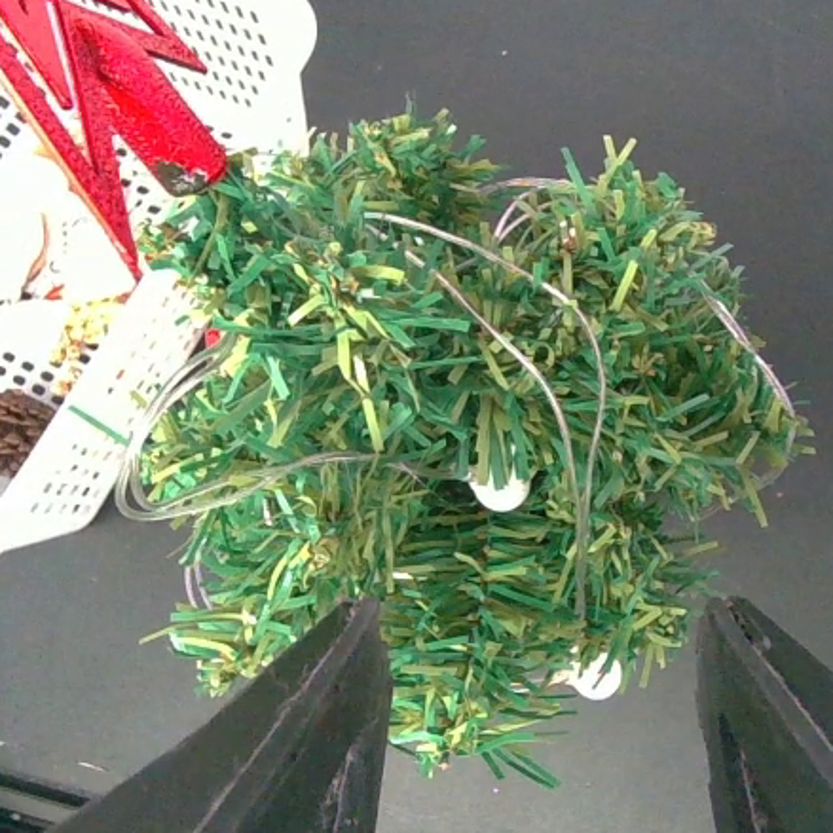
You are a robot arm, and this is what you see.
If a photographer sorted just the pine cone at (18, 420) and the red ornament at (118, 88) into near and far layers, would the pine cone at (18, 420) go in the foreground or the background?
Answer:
The background
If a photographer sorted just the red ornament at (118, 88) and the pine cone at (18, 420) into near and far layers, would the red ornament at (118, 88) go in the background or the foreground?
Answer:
The foreground
